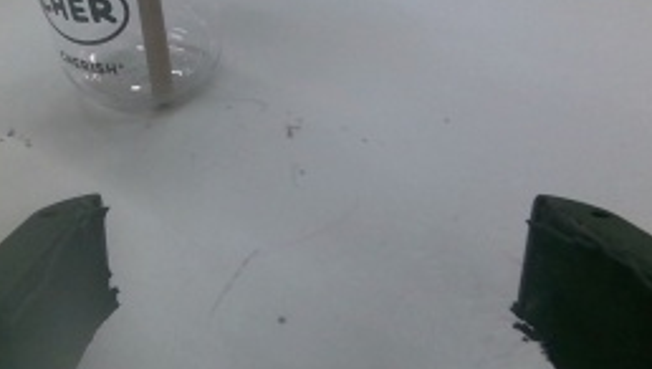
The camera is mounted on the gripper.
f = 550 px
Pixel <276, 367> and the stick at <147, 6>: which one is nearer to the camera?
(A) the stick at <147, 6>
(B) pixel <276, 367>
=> B
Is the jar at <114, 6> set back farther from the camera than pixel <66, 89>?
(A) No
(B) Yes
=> A
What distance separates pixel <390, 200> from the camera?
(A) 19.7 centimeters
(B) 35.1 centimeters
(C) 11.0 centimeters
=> A
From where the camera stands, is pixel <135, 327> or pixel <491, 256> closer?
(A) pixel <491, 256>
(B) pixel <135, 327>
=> B
